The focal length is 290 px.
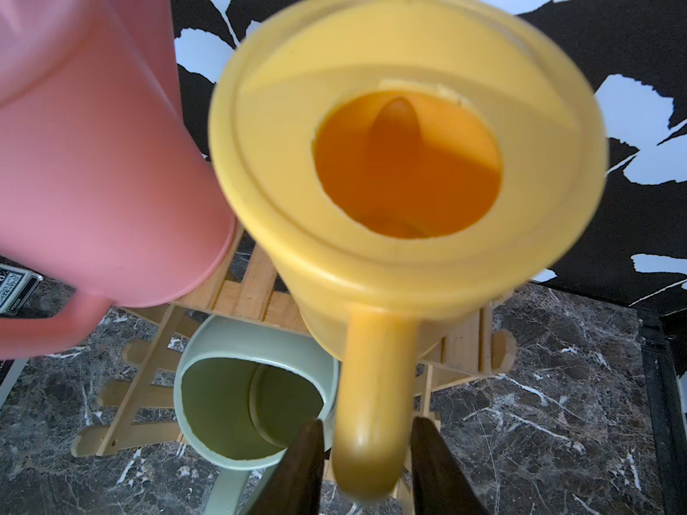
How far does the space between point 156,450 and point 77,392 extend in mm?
146

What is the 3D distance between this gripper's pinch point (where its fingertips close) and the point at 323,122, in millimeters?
86

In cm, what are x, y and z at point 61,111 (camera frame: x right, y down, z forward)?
(-8.2, -4.0, 9.2)

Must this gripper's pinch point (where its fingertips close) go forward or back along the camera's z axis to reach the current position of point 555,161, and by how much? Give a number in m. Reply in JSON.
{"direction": "back", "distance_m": 0.036}

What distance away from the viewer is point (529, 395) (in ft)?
1.299

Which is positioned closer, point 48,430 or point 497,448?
point 497,448

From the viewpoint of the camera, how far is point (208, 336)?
21.2cm

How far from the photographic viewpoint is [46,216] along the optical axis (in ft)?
0.351

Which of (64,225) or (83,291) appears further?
(83,291)

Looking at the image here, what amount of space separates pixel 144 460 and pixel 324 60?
19.77 inches

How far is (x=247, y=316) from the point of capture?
17.3 centimetres

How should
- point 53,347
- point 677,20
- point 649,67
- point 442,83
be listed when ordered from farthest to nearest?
point 649,67
point 677,20
point 53,347
point 442,83

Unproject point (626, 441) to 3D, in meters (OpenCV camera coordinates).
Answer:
(0.393, 0.238, 0.365)

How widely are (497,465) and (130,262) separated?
1.494 ft

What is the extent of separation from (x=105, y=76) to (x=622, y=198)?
1.433 ft

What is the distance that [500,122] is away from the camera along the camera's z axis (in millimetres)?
61

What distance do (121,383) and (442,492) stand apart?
318 millimetres

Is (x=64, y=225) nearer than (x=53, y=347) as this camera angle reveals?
Yes

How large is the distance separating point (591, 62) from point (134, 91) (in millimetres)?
303

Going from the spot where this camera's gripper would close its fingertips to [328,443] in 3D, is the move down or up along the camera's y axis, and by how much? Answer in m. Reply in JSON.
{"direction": "down", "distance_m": 0.058}

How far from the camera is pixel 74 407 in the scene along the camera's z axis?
420mm

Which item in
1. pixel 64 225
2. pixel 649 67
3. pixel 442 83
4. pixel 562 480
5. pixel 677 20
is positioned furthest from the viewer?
pixel 562 480

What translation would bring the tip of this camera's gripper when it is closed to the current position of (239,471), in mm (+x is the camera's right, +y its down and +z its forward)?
(-75, 79, 99)

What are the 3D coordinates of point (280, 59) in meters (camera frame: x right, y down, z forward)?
(-0.014, -0.042, 0.067)

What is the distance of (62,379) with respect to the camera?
43.7 cm

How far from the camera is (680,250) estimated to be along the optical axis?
332mm

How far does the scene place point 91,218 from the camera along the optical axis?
0.116 m
